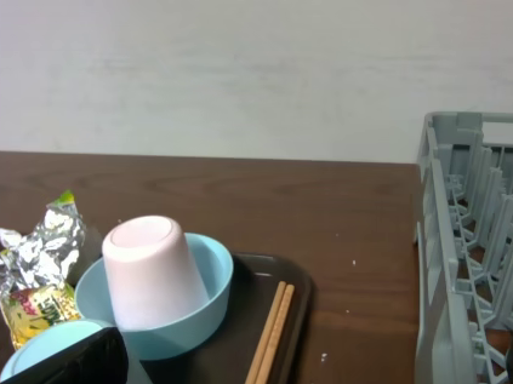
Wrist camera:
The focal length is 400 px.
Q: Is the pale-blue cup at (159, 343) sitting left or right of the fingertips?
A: left
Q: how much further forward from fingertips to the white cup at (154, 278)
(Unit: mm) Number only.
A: 160
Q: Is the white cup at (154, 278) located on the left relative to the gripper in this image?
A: Yes.
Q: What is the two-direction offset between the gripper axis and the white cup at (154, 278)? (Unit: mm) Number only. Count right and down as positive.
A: [-108, 82]
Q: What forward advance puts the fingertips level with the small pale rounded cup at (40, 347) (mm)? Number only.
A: 84
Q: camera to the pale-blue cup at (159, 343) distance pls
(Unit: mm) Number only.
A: 281
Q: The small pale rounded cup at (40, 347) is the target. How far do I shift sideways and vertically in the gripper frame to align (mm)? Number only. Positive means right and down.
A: [-140, 76]
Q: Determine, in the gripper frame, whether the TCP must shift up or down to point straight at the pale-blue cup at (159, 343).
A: down
